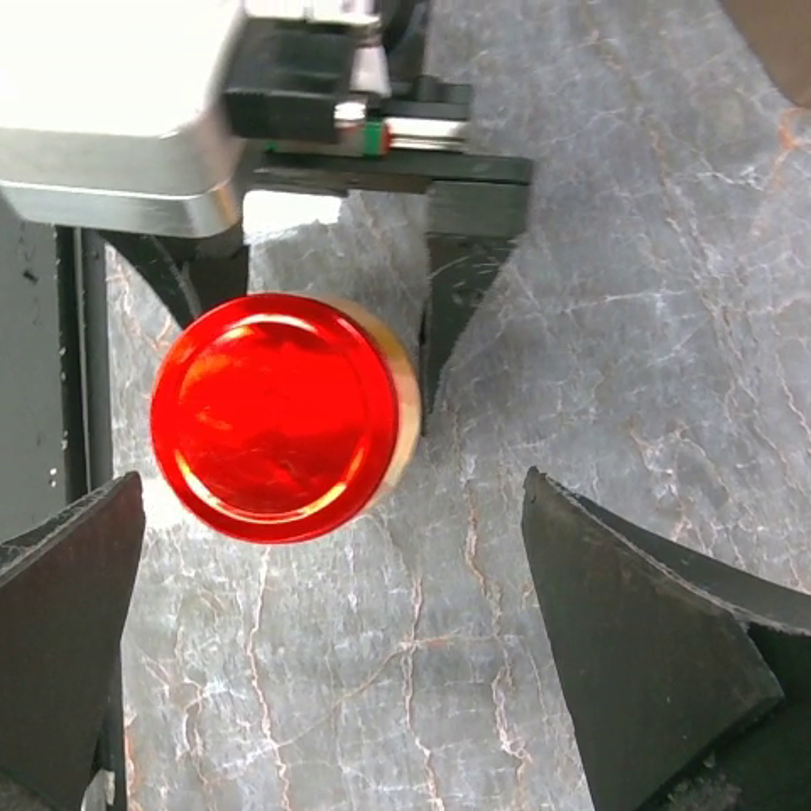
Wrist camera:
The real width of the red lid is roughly 0.062 metres.
